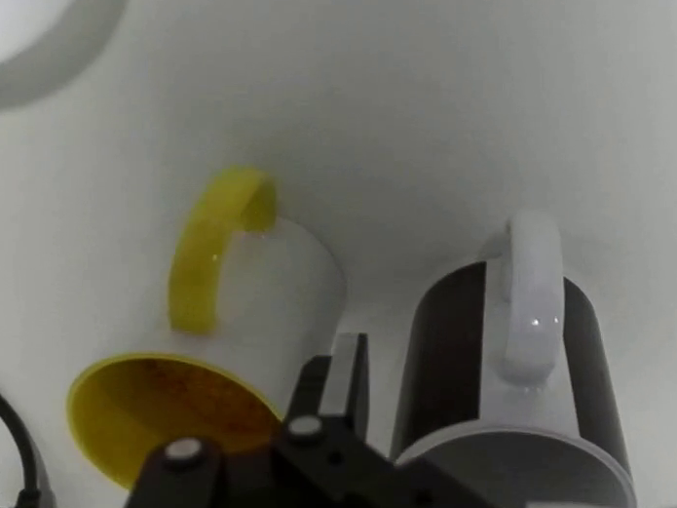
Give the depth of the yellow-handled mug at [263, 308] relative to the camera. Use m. 0.243 m
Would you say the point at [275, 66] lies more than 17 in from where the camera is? No
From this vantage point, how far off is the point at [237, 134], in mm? 275 mm
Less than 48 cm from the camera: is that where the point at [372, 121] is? Yes
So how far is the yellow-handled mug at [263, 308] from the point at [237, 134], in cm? 7.6 cm
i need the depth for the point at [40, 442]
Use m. 0.409 m
